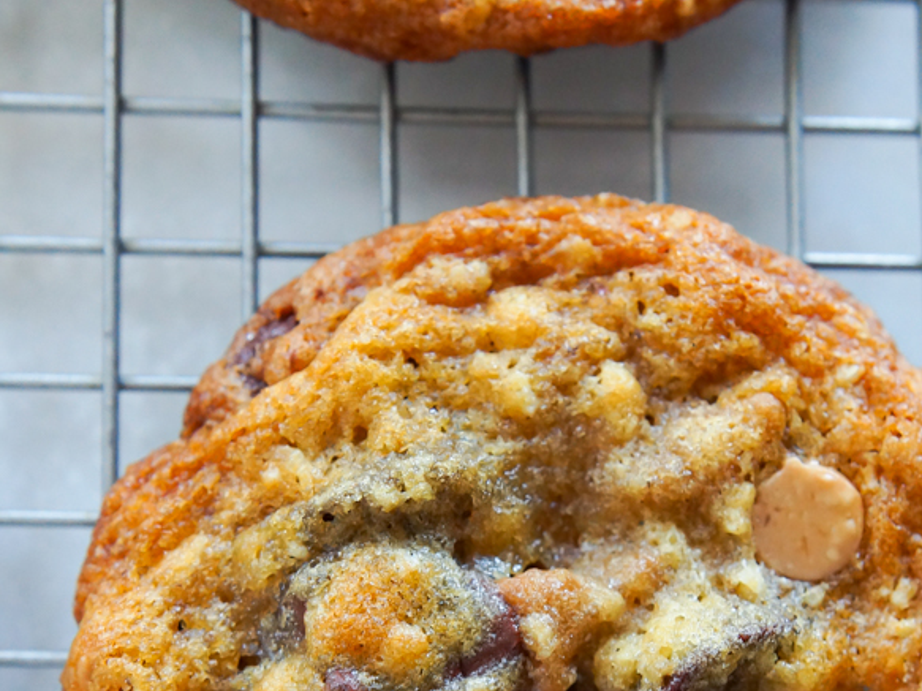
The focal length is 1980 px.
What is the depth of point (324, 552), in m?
0.18
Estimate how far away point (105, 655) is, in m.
0.18
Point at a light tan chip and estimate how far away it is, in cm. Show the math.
Location: (807, 521)
Endpoints: (804, 581), (810, 462)
Span in pixels = √((810 - 804)² + (581 - 462)²) = 119 px
Actual span ≈ 1.1 cm
Distance = focal length · actual span / span in pixels = 1980 · 1.1 / 119 = 18.3 cm
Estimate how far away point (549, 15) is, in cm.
19.5
